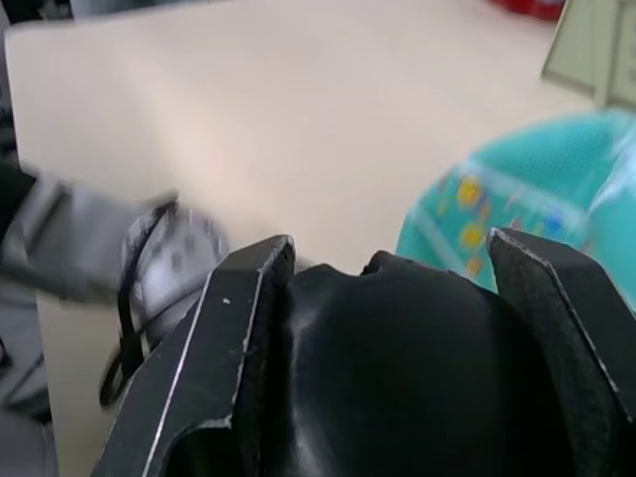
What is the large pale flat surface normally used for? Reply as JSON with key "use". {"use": "putting things on"}
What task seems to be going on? The gripper is moving over a pale tabletop near a turquoise item, but the exact task isn't clear.
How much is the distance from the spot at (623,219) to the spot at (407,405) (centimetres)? 19.2 centimetres
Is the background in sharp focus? No, it's blurry.
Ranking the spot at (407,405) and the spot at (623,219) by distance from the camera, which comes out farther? The spot at (623,219)
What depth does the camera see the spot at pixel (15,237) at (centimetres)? 30.1 centimetres
